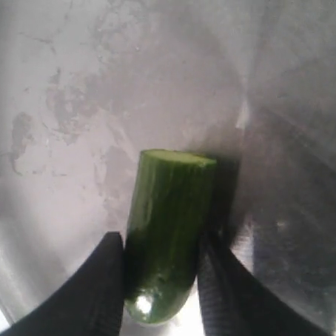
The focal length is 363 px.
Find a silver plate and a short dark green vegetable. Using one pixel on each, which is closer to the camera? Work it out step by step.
Silver plate: at (55, 111), depth ≈ 15.2 cm
Short dark green vegetable: at (168, 233), depth ≈ 10.7 cm
Comparison: 10.7 < 15.2
Closer: short dark green vegetable
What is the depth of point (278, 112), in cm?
11.5
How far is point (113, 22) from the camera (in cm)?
13.8
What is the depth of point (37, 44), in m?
0.154
